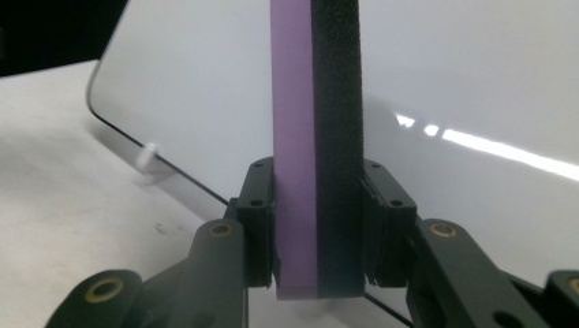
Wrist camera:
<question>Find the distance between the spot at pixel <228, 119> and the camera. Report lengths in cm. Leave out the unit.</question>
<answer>20.3</answer>
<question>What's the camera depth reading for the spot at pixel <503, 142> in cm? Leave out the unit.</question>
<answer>13.5</answer>
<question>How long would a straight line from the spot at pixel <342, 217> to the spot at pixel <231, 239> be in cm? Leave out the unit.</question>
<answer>3.1</answer>
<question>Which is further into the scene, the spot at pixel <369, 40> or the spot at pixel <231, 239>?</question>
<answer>spot at pixel <369, 40></answer>
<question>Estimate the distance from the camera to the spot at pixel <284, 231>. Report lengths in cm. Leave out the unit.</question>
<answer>8.0</answer>
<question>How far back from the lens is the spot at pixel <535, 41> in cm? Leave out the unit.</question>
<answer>13.7</answer>
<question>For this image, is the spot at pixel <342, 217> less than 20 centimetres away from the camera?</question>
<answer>Yes.</answer>
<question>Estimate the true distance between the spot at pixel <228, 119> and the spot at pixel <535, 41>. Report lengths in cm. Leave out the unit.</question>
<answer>17.2</answer>
